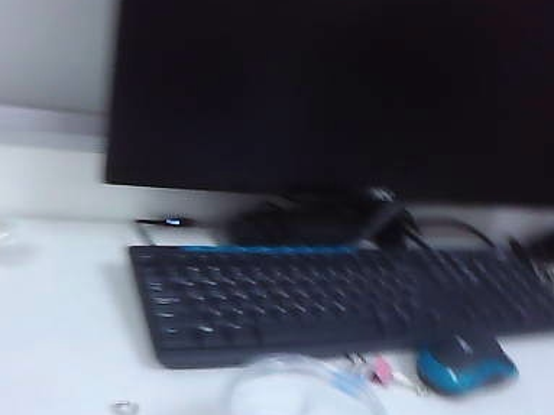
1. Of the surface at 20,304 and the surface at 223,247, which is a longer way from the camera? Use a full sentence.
Comparing the surface at 223,247 and the surface at 20,304, the more distant object is the surface at 223,247.
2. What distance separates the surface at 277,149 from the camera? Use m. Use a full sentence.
The surface at 277,149 is at a depth of 0.615 meters.
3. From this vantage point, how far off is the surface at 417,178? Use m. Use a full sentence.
In camera coordinates, the surface at 417,178 has a depth of 0.677 meters.
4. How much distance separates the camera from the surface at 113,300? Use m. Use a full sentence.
In camera coordinates, the surface at 113,300 has a depth of 0.560 meters.
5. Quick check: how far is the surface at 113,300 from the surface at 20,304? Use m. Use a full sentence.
Going straight from the surface at 113,300 to the surface at 20,304 covers 0.072 meters.
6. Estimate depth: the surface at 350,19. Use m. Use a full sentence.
Looking through the camera, the surface at 350,19 is about 0.580 meters away.
